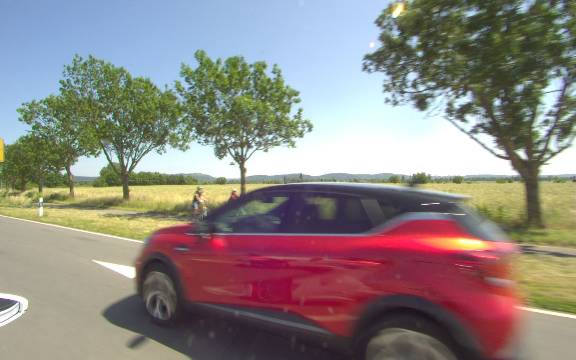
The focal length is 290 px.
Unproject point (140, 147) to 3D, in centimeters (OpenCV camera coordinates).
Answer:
(-1256, -309, 2497)

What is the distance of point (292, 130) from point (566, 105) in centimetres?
1285

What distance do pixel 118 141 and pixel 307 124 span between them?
17.6 m

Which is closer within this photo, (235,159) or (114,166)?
(235,159)

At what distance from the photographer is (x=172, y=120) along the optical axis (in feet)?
87.1

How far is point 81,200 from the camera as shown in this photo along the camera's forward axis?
32279 mm

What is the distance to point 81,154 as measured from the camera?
38026mm

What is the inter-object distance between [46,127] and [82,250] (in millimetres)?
34667

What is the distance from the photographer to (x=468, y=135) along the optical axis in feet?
40.4

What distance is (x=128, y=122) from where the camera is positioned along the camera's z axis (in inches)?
1075

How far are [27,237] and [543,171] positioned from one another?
57.3ft

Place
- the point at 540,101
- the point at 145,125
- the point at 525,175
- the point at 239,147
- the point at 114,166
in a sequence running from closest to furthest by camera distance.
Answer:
the point at 540,101, the point at 525,175, the point at 239,147, the point at 114,166, the point at 145,125

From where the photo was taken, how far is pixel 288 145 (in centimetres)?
1699

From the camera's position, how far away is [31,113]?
114 feet

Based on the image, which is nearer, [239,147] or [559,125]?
[559,125]

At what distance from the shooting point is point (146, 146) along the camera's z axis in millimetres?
24441

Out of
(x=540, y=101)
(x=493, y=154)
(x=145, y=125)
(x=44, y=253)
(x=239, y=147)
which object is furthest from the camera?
(x=145, y=125)

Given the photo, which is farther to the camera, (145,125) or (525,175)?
(145,125)

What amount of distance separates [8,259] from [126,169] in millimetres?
23455

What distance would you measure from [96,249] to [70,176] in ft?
117

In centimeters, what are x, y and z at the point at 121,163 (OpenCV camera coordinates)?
(-1524, -196, 2692)

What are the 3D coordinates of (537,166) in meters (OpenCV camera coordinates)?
(8.90, -0.66, 10.53)

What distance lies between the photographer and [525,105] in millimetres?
9974
